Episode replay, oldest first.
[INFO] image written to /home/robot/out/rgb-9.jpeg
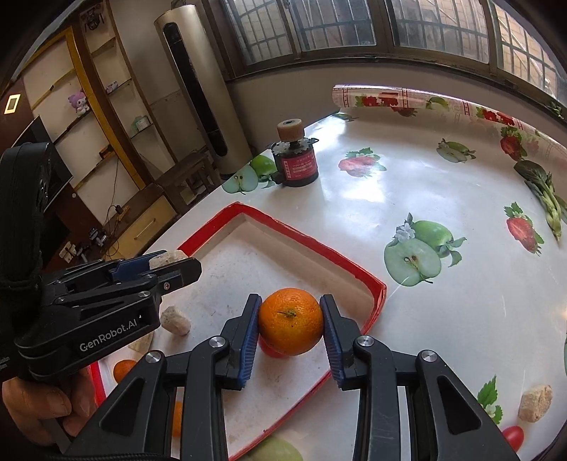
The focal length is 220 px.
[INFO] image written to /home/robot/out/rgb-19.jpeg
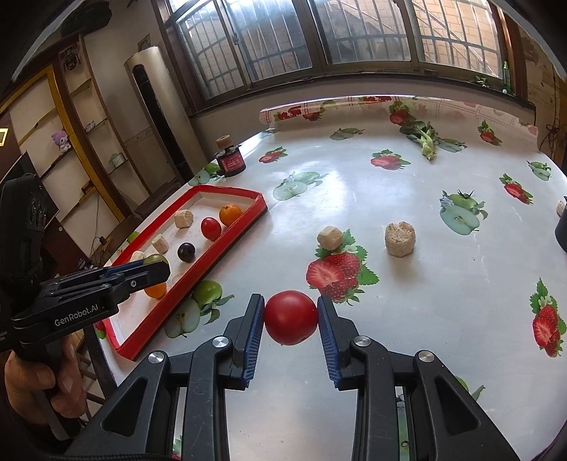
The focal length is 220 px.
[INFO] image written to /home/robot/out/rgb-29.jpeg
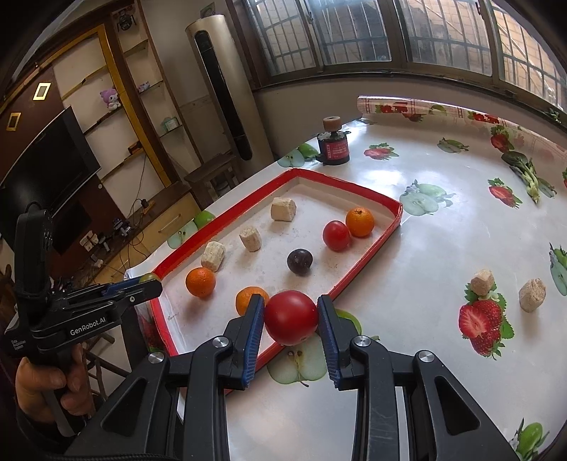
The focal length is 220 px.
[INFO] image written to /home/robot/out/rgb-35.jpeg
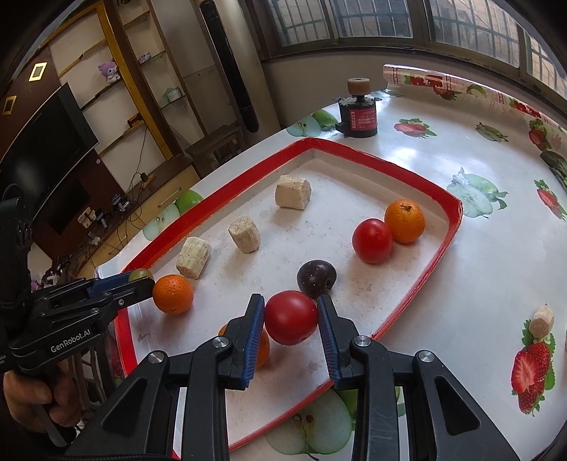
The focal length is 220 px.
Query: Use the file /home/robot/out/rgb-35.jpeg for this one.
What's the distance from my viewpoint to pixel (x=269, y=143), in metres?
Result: Somewhere near 0.296 metres.
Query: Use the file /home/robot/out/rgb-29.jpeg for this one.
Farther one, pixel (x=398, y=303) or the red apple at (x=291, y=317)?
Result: Looks like pixel (x=398, y=303).
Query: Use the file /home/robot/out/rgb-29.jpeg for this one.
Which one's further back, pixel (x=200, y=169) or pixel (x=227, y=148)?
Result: Pixel (x=227, y=148) is more distant.
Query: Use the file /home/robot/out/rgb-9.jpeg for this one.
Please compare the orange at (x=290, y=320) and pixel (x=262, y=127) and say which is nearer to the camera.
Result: That would be the orange at (x=290, y=320).
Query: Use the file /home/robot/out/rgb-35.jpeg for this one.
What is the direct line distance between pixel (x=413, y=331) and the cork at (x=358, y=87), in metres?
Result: Straight line: 0.297 metres.
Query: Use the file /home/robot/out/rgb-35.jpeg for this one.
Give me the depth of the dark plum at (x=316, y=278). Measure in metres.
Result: Approximately 0.142 metres.
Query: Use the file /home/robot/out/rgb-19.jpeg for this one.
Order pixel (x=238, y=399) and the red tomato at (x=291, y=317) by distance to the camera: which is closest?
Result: The closer one is the red tomato at (x=291, y=317).
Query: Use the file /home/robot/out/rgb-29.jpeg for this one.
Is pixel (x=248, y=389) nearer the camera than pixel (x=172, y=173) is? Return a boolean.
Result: True
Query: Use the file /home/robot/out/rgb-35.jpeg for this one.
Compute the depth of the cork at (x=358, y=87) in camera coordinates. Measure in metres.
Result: Its depth is about 0.233 metres.
